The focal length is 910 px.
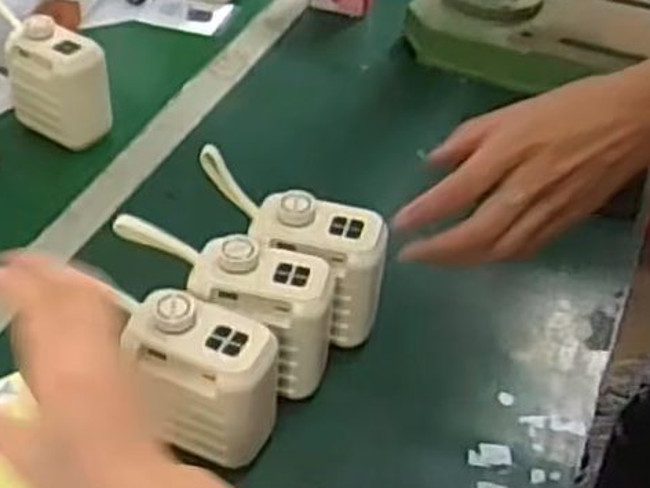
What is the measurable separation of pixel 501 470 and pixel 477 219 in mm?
156

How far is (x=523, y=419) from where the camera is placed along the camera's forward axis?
0.605 m

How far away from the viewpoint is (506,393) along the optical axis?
0.622 metres

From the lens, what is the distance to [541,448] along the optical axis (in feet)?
1.929

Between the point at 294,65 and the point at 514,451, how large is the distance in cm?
48.6

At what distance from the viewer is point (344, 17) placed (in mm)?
1028

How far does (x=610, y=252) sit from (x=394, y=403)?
236mm

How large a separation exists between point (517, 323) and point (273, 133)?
305mm

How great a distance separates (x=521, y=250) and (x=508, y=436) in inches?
4.93

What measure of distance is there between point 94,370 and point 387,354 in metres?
0.263

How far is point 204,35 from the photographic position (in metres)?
0.994

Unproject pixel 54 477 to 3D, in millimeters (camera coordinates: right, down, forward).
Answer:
(-124, 107, 400)

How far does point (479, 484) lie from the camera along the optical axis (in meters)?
0.562

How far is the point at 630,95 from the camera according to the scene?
1.764 feet

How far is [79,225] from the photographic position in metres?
0.731

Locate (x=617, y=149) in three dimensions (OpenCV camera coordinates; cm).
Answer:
(16.5, -5.3, 54.8)

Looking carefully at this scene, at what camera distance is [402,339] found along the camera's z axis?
0.634 meters

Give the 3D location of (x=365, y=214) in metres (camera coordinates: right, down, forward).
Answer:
(0.026, -0.019, 0.611)
